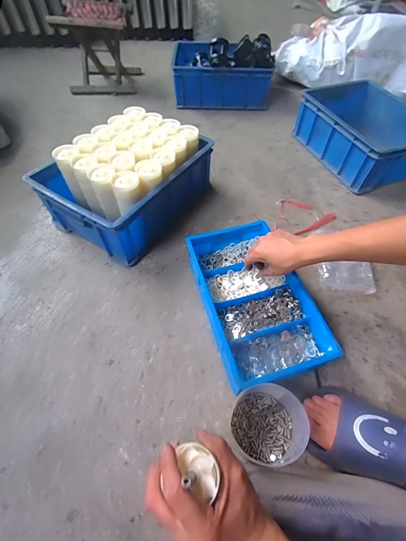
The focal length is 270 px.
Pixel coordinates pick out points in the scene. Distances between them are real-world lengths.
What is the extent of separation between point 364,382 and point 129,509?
46.8 centimetres

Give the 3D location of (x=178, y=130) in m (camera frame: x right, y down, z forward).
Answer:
(-0.063, -0.370, 0.729)

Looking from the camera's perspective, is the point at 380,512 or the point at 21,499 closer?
the point at 380,512

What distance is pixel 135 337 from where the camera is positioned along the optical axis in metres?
0.564

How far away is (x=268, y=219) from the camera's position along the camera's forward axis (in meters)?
0.766

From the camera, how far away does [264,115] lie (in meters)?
1.176

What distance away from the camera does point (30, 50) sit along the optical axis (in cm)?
152.9

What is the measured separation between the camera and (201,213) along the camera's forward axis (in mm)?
785

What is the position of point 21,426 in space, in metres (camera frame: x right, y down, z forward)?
(-0.322, 0.279, 0.468)

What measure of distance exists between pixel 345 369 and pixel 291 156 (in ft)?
2.450

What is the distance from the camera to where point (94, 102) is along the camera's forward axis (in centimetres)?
121.8

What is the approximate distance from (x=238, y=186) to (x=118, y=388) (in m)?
0.678

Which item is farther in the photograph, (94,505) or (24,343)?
(24,343)

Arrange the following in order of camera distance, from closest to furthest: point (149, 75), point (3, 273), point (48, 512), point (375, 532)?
point (375, 532) < point (48, 512) < point (3, 273) < point (149, 75)

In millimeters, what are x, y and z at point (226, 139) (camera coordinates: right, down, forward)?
(90, -491, 1026)

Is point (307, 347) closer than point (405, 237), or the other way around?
point (405, 237)

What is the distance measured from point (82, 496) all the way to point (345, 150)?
3.481ft

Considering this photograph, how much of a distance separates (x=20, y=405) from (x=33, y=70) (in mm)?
1613

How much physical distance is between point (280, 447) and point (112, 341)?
0.377 m

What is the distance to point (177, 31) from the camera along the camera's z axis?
169.6cm

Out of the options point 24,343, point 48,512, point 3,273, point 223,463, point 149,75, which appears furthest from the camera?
point 149,75

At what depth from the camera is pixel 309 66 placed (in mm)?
1186

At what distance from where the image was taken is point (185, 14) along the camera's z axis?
1640mm
